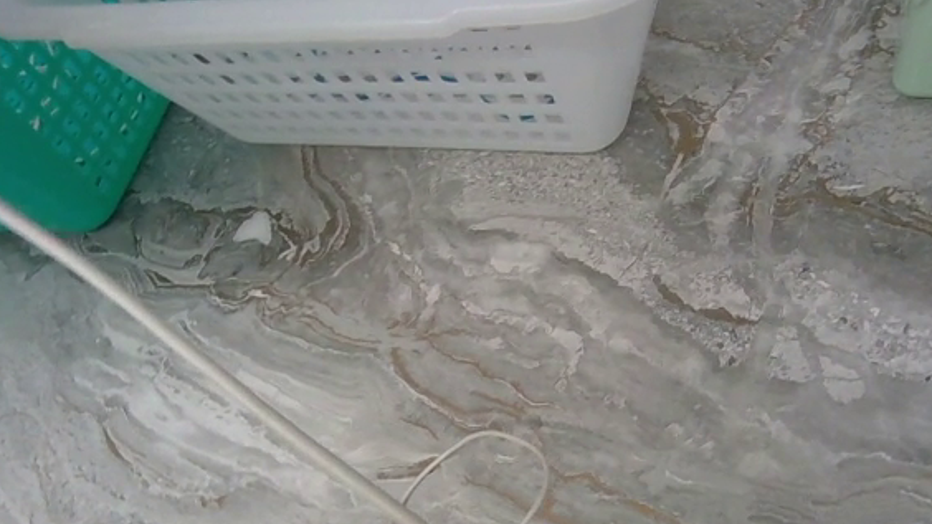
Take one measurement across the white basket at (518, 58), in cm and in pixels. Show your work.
Actual span ≈ 18.5 cm
Opposite edges: (75, 47), (643, 47)
Span in the image = 643 - 75 = 568 px
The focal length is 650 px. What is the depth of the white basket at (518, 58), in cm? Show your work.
Distance from the camera = focal length * actual span / span in the image = 650 * 18.5 / 568 = 21.2 cm
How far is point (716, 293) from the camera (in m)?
0.229
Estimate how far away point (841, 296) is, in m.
0.217
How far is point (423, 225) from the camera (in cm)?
27.6
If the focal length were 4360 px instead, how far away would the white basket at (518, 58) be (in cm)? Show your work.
Distance from the camera = focal length * actual span / span in the image = 4360 * 18.5 / 568 = 142.0 cm
